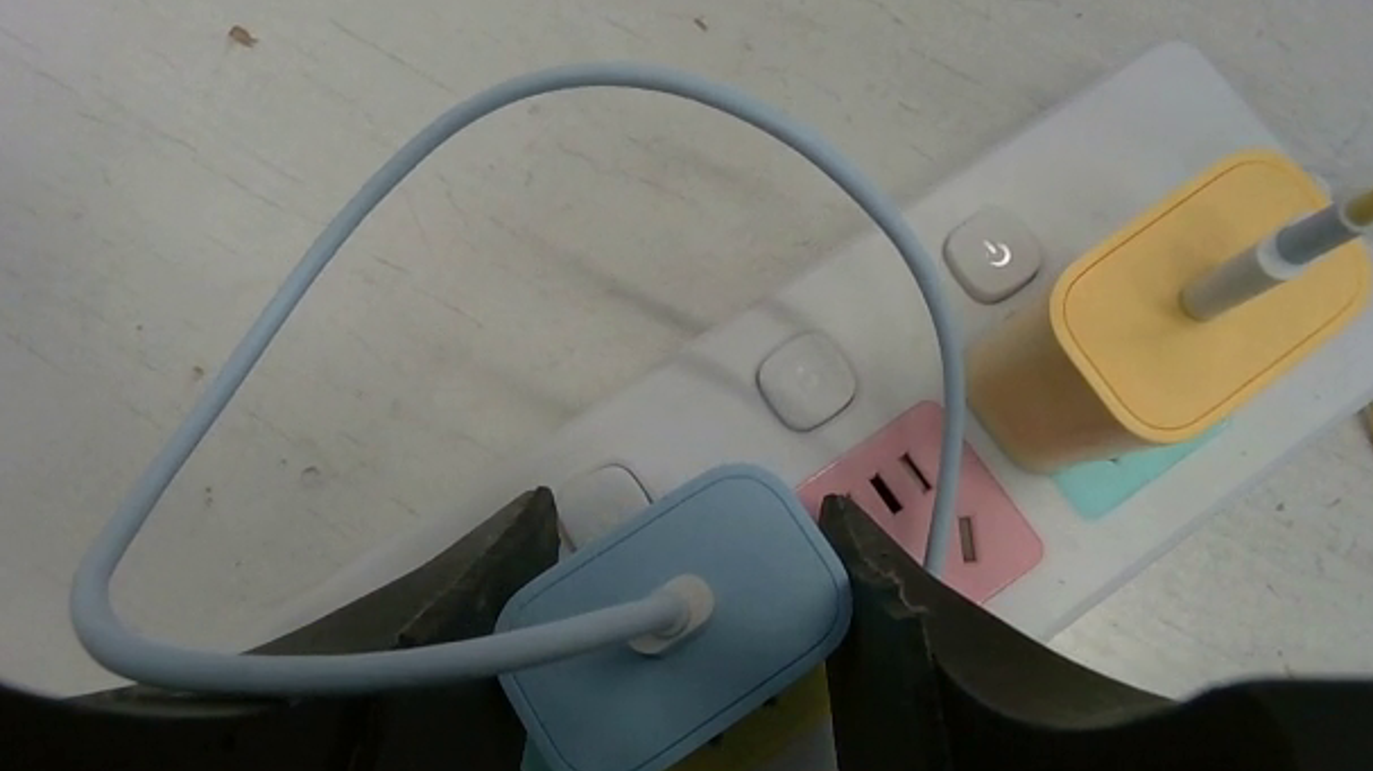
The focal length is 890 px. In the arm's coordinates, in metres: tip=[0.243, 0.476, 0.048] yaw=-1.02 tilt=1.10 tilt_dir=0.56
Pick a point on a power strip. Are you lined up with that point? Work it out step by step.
Power strip: at (1098, 159)
Where the gripper would land, going straight down: (687, 518)
Error right in the picture ≈ 0.075 m
Error up in the picture ≈ 0.069 m
Picture right, in the arm's axes = (cos(yaw), sin(yaw)) = (cos(-1.02), sin(-1.02)) = (0.523, -0.852)
Picture up, in the arm's axes = (-sin(yaw), cos(yaw)) = (0.852, 0.523)
Move = error right · picture right + error up · picture up = 0.075 · (0.523, -0.852) + 0.069 · (0.852, 0.523) = (0.098, -0.028) m
Target = tip + move = (0.243, 0.476) + (0.098, -0.028) = (0.341, 0.448) m
Distance to move = √(0.098² + (-0.028)²) = 0.102 m
Lined up (within 0.02 m)? 0.102 ≥ 0.02, so no
